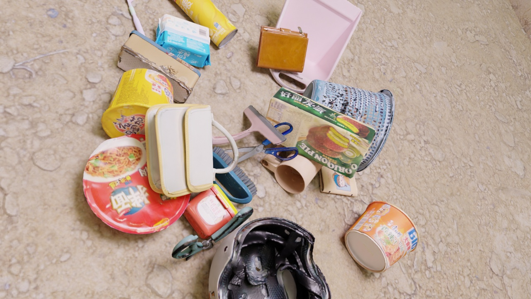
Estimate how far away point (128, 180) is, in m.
0.682
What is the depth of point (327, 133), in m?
0.836
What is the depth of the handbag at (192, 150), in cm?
70.2
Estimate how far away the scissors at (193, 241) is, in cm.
69.2
